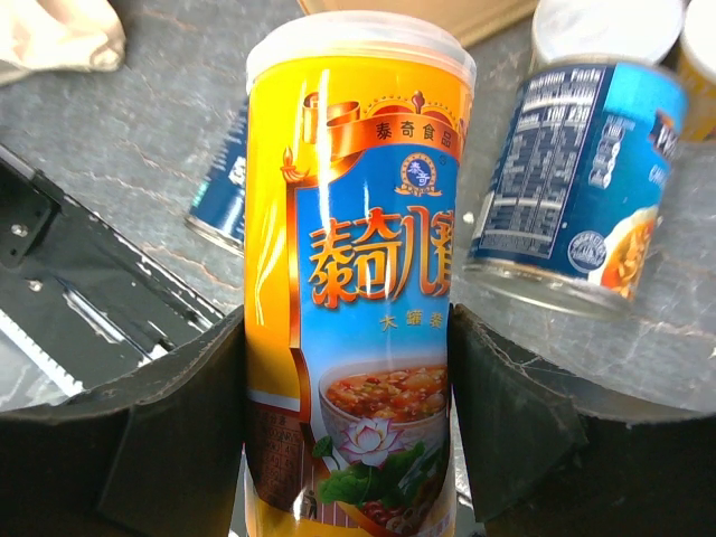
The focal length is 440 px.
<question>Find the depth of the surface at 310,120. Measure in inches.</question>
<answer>3.8</answer>
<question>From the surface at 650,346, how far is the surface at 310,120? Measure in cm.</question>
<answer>24.8</answer>
